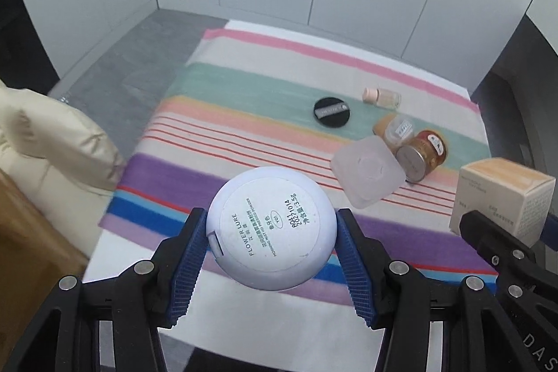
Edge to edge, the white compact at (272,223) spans 55 millimeters.
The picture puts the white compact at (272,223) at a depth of 109 millimeters.
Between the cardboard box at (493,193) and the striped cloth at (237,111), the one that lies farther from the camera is the striped cloth.
